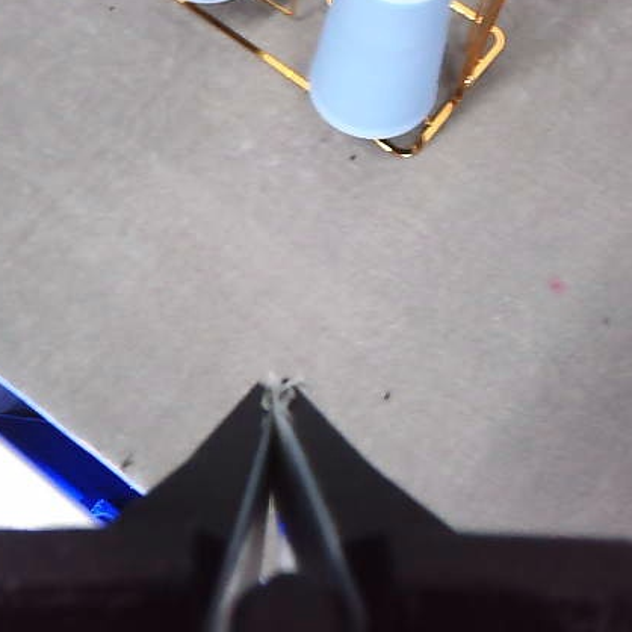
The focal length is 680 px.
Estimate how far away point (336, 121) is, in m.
0.43
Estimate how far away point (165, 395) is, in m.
0.42
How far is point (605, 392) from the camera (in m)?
0.42
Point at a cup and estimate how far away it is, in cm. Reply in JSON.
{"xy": [375, 73], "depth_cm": 38.3}
